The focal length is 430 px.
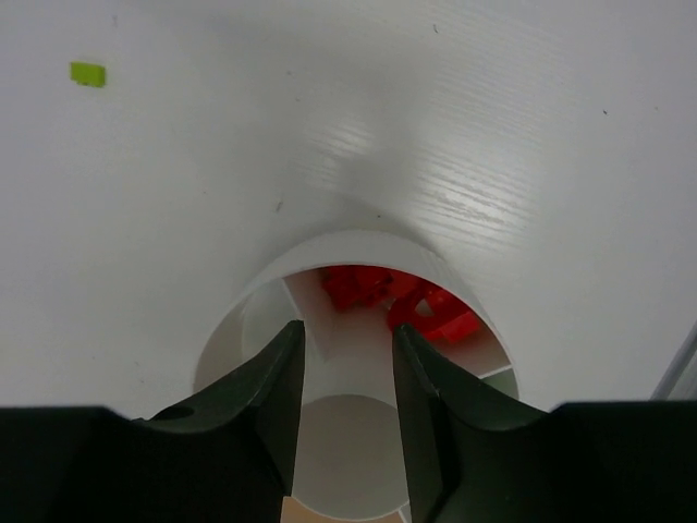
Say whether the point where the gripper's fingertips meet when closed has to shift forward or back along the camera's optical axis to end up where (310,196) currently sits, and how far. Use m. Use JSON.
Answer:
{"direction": "forward", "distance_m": 0.107}

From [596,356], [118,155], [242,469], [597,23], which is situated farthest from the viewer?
[596,356]

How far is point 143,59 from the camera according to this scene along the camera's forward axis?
0.780ft

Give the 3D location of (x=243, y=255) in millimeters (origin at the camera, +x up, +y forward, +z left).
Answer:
(7, 268, 71)

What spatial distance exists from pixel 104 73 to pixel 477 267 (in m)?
0.24

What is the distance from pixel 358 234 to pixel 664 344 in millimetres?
213

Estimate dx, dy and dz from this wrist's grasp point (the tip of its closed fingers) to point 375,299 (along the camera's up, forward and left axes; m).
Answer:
(0.003, 0.093, -0.013)

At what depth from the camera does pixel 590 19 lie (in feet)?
0.73

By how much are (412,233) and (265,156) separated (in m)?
0.10

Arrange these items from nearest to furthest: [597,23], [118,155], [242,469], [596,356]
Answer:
[242,469] → [597,23] → [118,155] → [596,356]

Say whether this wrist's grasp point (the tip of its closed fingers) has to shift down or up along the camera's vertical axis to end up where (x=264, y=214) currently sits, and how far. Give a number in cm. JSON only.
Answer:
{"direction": "up", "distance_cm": 5.3}

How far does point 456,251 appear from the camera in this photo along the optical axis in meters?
0.26

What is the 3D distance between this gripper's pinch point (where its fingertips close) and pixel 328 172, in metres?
0.13

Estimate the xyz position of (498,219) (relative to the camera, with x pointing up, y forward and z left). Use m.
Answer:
(0.028, 0.254, -0.084)

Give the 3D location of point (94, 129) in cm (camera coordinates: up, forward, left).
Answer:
(8.1, 25.0, 15.5)

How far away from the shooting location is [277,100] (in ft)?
0.79

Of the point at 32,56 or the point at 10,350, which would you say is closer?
the point at 32,56

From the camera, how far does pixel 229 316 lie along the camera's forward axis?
0.656 ft

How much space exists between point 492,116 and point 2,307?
1.112 feet

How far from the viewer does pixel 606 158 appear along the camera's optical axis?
0.792 feet

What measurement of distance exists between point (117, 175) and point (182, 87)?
68 mm

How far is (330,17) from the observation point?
0.23 meters

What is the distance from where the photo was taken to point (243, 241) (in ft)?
0.87

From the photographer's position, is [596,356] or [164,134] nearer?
[164,134]

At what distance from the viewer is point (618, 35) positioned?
223mm

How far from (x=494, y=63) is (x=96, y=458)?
251mm

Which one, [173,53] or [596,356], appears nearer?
[173,53]
